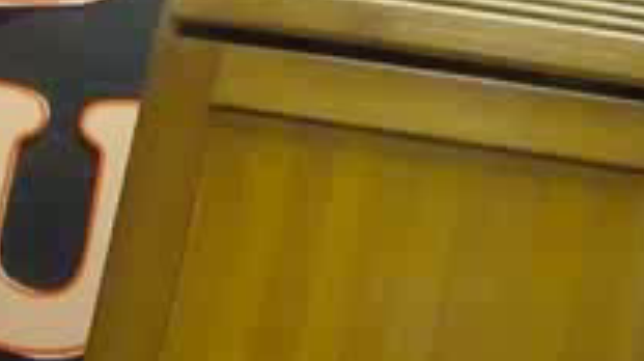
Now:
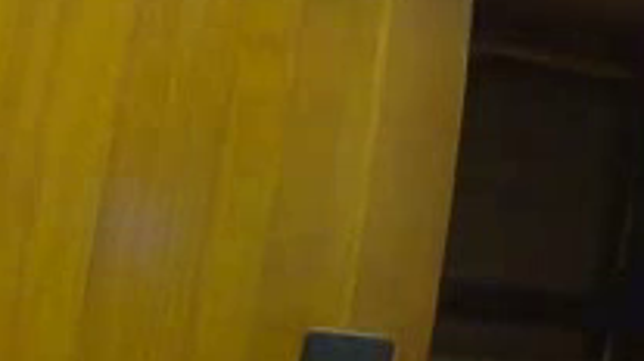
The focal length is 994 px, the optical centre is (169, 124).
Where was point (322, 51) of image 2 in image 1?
[603, 244]
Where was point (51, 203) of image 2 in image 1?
out of view
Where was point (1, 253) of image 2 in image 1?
out of view
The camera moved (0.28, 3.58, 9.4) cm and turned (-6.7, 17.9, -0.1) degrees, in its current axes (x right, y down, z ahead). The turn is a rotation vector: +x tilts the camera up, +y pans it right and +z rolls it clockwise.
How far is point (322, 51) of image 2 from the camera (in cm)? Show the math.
Match in image 1: (603, 244)
Lens distortion: too large to triangulate
Depth by eye ≈ 31.7 cm
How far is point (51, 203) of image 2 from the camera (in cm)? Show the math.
Match in image 1: out of view, so can't triangulate
Depth by eye ≈ 30.4 cm
